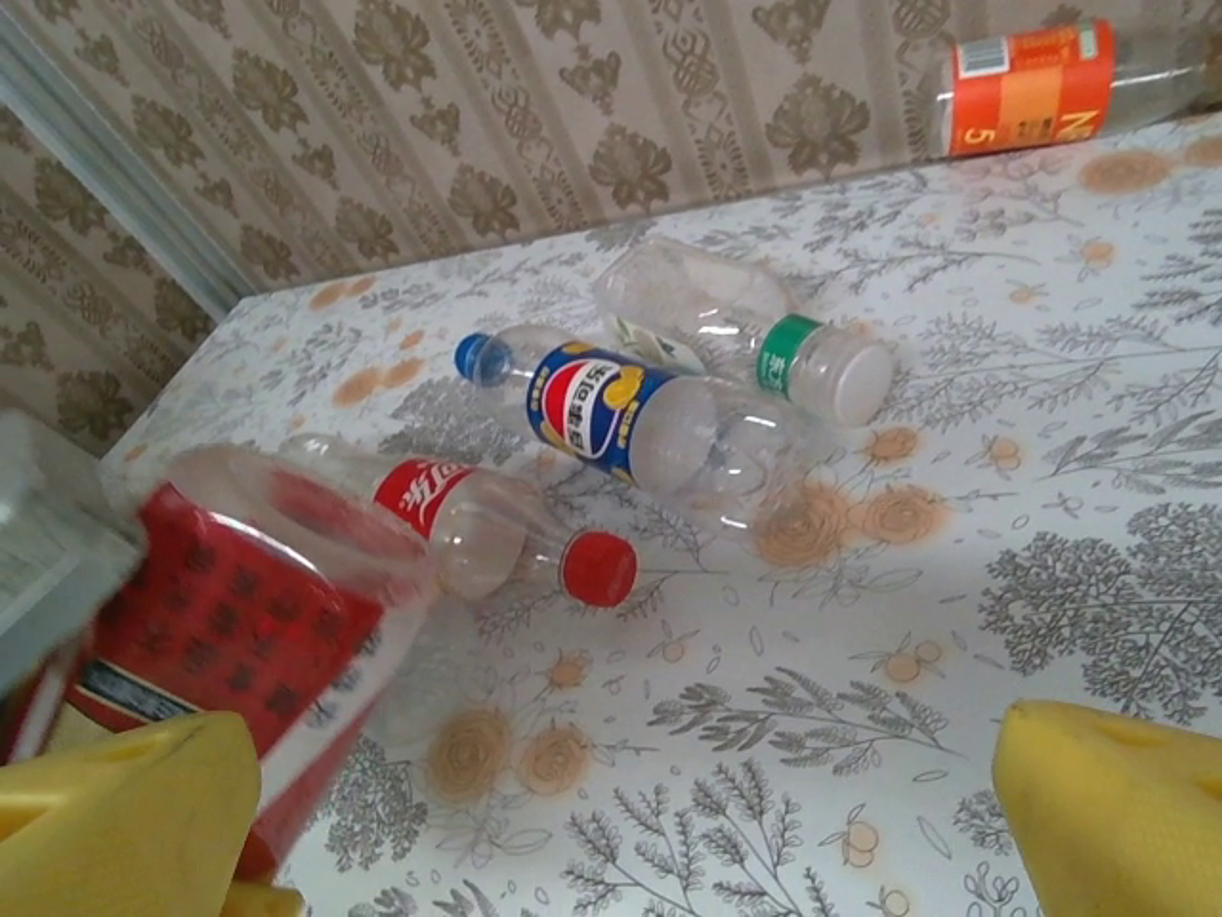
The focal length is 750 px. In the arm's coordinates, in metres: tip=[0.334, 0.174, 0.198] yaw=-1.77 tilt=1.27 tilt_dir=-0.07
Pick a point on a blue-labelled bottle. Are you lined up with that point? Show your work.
Blue-labelled bottle: pixel (611, 411)
Where the gripper would land if lowered vertically: below the picture
Error right in the picture ~ -0.049 m
Error up in the picture ~ 0.213 m
Picture right, in the arm's axes = (cos(yaw), sin(yaw)) = (cos(-1.77), sin(-1.77)) = (-0.198, -0.980)
Picture up, in the arm's axes = (-sin(yaw), cos(yaw)) = (0.980, -0.198)
Move = error right * picture right + error up * picture up = -0.049 * (-0.198, -0.980) + 0.213 * (0.980, -0.198) = (0.218, 0.006) m
Target = tip + move = (0.334, 0.174) + (0.218, 0.006) = (0.552, 0.180) m
Length of the move = sqrt(0.218**2 + 0.006**2) = 0.218 m
Lined up (within 0.02 m)? 0.218 >= 0.02, so no
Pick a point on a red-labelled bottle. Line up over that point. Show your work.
Red-labelled bottle: pixel (220, 631)
Where the gripper would land if lowered vertically: below the picture
Error right in the picture ~ -0.083 m
Error up in the picture ~ 0.039 m
Picture right, in the arm's axes = (cos(yaw), sin(yaw)) = (cos(-1.77), sin(-1.77)) = (-0.198, -0.980)
Picture up, in the arm's axes = (-sin(yaw), cos(yaw)) = (0.980, -0.198)
Move = error right * picture right + error up * picture up = -0.083 * (-0.198, -0.980) + 0.039 * (0.980, -0.198) = (0.055, 0.074) m
Target = tip + move = (0.334, 0.174) + (0.055, 0.074) = (0.389, 0.248) m
Length of the move = sqrt(0.055**2 + 0.074**2) = 0.092 m
Lined up already (within 0.02 m)? 0.092 >= 0.02, so no
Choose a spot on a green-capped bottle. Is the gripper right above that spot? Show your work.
Green-capped bottle: pixel (745, 325)
Where the gripper would land if lowered vertically: below the picture
Error right in the picture ~ 0.016 m
Error up in the picture ~ 0.248 m
Picture right, in the arm's axes = (cos(yaw), sin(yaw)) = (cos(-1.77), sin(-1.77)) = (-0.198, -0.980)
Picture up, in the arm's axes = (-sin(yaw), cos(yaw)) = (0.980, -0.198)
Move = error right * picture right + error up * picture up = 0.016 * (-0.198, -0.980) + 0.248 * (0.980, -0.198) = (0.240, -0.065) m
Target = tip + move = (0.334, 0.174) + (0.240, -0.065) = (0.574, 0.109) m
Length of the move = sqrt(0.240**2 + (-0.065)**2) = 0.249 m
Lined up (within 0.02 m)? 0.249 >= 0.02, so no
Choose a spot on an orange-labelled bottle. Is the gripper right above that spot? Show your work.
Orange-labelled bottle: pixel (1022, 77)
Where the gripper would land if lowered vertically: below the picture
Error right in the picture ~ 0.188 m
Error up in the picture ~ 0.373 m
Picture right, in the arm's axes = (cos(yaw), sin(yaw)) = (cos(-1.77), sin(-1.77)) = (-0.198, -0.980)
Picture up, in the arm's axes = (-sin(yaw), cos(yaw)) = (0.980, -0.198)
Move = error right * picture right + error up * picture up = 0.188 * (-0.198, -0.980) + 0.373 * (0.980, -0.198) = (0.328, -0.258) m
Target = tip + move = (0.334, 0.174) + (0.328, -0.258) = (0.662, -0.084) m
Length of the move = sqrt(0.328**2 + (-0.258)**2) = 0.417 m
Lined up (within 0.02 m)? 0.417 >= 0.02, so no
